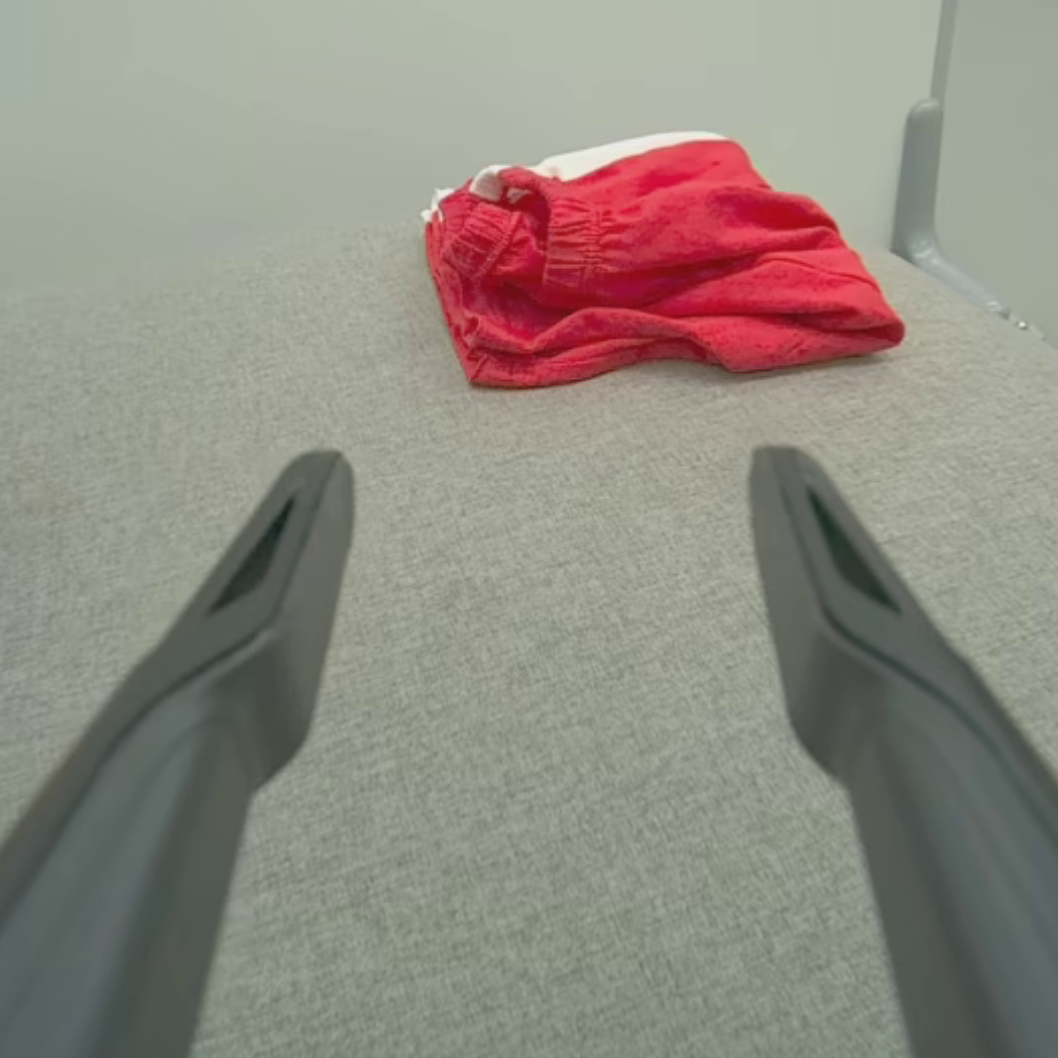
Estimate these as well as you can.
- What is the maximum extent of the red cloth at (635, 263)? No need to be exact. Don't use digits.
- one hundred fifty-five millimetres
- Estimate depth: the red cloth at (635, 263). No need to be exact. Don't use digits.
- three hundred forty-seven millimetres
